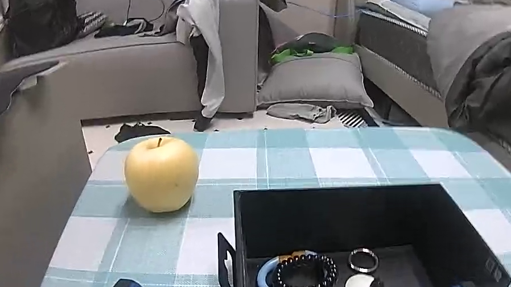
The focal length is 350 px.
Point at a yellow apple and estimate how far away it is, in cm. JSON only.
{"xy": [163, 165], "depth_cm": 30.2}
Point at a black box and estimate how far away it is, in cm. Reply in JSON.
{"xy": [428, 250], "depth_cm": 28.9}
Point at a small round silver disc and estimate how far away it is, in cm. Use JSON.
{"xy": [358, 283], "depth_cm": 27.3}
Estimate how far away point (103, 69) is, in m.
1.15
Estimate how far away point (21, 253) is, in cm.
27.7
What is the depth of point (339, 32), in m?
1.80
